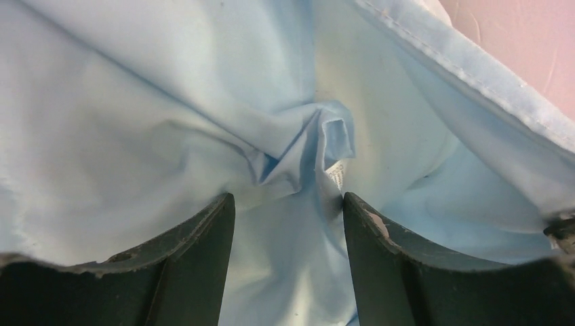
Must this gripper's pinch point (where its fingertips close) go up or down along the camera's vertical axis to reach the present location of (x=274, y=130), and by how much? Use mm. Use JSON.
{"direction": "up", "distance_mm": 36}

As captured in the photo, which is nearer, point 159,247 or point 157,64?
point 159,247

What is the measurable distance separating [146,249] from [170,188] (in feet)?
0.233

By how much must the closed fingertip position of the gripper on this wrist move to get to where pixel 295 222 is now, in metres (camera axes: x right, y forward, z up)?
(0.004, 0.015, -0.014)

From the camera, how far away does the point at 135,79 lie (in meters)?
0.141

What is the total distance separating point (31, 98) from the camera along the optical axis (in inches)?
5.20

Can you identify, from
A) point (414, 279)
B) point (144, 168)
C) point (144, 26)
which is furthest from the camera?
point (144, 168)

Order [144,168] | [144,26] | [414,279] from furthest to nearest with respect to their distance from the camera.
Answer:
[144,168], [144,26], [414,279]

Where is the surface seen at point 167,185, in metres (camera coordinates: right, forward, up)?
(-0.064, 0.150, -0.011)

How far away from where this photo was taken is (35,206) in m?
0.140

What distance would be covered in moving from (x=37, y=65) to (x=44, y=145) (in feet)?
0.118

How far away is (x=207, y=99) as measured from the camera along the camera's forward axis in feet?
0.464

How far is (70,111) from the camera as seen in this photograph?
13.7cm

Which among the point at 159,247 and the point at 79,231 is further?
the point at 79,231

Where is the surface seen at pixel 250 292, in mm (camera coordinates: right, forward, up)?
(-24, 167, -73)

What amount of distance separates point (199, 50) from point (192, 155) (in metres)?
0.051

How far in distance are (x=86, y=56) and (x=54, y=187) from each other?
0.215 ft

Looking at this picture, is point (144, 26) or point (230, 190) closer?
point (144, 26)

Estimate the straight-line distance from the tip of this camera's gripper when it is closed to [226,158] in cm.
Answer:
3.9

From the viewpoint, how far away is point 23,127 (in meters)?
0.132

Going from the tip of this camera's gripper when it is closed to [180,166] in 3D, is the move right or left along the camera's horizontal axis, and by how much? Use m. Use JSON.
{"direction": "left", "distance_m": 0.056}

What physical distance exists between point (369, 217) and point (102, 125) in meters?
0.131

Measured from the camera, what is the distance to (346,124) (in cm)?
15.3

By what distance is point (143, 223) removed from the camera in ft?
0.491

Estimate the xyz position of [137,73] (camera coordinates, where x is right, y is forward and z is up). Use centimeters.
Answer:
(-7.3, 13.7, 4.3)

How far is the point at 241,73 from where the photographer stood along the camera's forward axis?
0.477 ft
